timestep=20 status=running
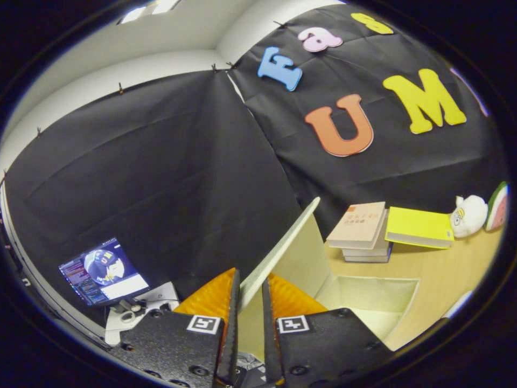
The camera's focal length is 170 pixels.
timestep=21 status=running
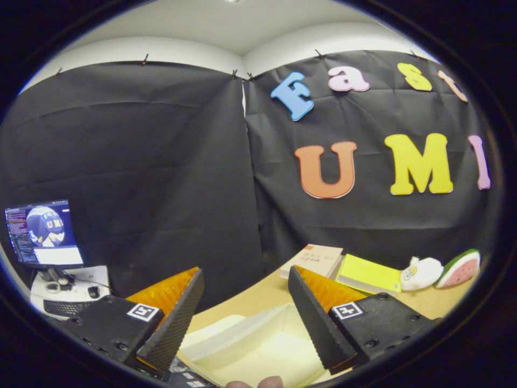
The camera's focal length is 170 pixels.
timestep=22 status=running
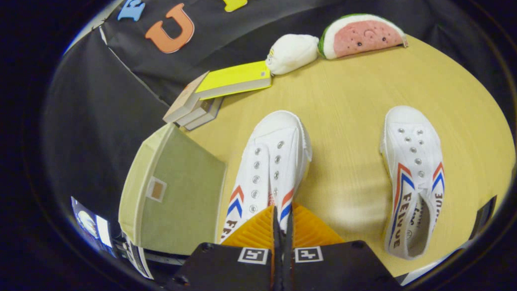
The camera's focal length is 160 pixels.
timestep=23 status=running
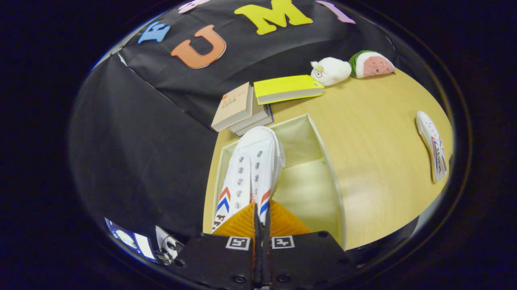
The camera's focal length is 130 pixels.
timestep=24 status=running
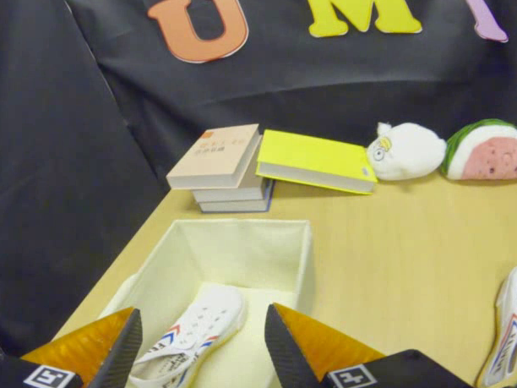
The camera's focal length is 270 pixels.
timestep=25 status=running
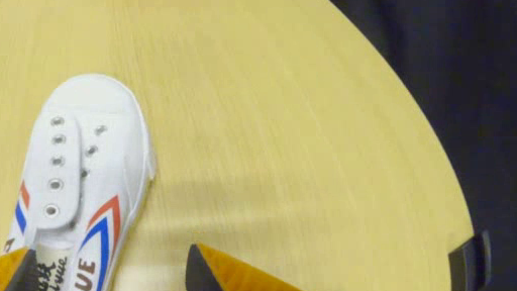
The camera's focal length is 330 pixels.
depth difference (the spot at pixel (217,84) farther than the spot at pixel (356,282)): 0.069 m
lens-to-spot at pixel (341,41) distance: 0.399 m
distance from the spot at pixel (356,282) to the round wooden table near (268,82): 0.228 m
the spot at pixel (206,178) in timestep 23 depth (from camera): 0.845 m
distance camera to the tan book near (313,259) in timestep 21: 0.551 m
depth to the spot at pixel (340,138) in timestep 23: 0.327 m
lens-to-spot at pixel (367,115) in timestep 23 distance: 0.305 m
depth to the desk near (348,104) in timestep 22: 0.287 m
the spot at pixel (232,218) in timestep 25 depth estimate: 0.239 m
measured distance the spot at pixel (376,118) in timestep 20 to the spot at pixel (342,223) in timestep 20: 0.574 m
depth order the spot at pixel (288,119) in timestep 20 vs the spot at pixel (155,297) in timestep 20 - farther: the spot at pixel (288,119) in timestep 20
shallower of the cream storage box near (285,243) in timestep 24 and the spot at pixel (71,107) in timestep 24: the cream storage box near (285,243) in timestep 24
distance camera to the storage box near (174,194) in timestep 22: 0.245 m
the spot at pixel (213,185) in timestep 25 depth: 0.249 m
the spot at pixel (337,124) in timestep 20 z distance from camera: 0.747 m
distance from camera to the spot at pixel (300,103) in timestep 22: 0.370 m
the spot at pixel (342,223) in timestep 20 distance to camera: 0.565 m
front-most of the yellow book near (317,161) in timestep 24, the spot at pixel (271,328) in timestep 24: the spot at pixel (271,328) in timestep 24
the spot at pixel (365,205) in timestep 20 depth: 0.616 m
